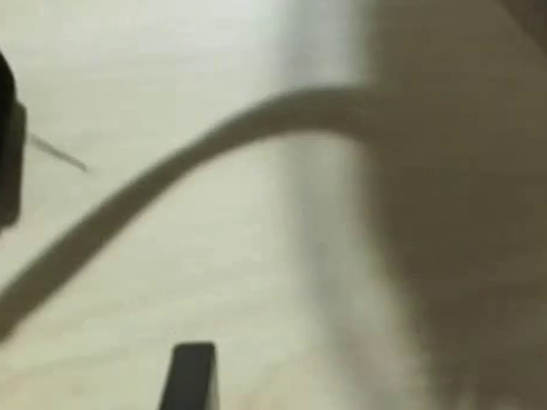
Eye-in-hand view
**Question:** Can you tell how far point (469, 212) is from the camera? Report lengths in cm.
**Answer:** 21.7 cm

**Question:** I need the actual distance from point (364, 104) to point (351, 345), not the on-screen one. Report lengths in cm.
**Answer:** 6.0 cm

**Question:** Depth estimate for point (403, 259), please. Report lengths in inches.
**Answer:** 8.5 in

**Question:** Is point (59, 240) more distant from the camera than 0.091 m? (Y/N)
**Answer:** Y

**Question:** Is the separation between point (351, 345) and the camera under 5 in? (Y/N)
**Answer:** N

